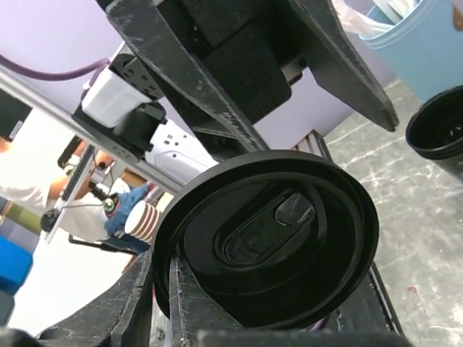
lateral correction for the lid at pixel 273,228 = Right
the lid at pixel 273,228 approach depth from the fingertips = 16 millimetres
